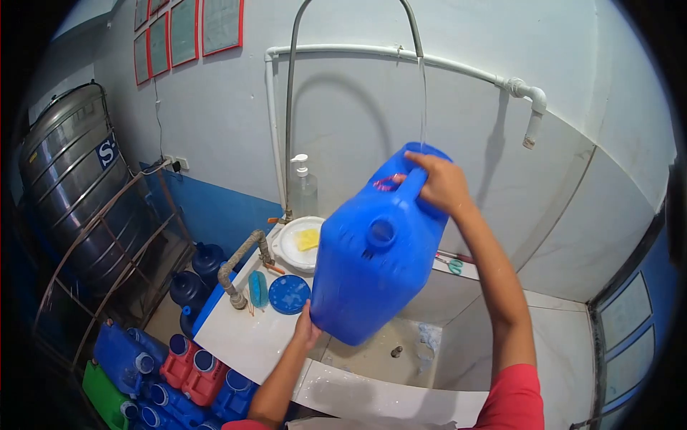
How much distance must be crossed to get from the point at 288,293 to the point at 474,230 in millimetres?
501

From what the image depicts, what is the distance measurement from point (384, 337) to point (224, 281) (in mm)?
766

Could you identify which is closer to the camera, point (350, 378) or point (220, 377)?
point (350, 378)

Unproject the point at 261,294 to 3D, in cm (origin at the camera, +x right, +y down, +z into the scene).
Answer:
(-24.4, 22.7, 56.4)

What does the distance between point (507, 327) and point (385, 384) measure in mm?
347

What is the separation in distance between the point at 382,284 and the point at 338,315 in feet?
0.553

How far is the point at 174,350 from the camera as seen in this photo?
68.9cm

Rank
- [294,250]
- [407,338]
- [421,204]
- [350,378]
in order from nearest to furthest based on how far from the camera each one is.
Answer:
[421,204], [350,378], [294,250], [407,338]

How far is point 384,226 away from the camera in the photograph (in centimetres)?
24.3

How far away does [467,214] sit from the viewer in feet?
1.016

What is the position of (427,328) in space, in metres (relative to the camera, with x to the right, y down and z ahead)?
(0.386, 0.550, 0.911)

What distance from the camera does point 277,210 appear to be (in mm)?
902

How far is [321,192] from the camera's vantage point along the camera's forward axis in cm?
74.3

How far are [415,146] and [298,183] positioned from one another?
0.422m

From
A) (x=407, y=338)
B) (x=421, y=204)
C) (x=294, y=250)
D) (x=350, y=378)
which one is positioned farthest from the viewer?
(x=407, y=338)

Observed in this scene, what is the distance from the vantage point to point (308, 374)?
0.433 metres

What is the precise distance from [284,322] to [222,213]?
81.6 centimetres

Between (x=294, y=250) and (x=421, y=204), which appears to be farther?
(x=294, y=250)

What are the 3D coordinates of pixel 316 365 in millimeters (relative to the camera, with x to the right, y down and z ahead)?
(-78, 375, 452)

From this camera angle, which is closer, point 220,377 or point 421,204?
point 421,204

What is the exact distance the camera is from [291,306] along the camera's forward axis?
55.5cm

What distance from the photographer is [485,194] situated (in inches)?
21.85

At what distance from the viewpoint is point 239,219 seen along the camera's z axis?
1.051m
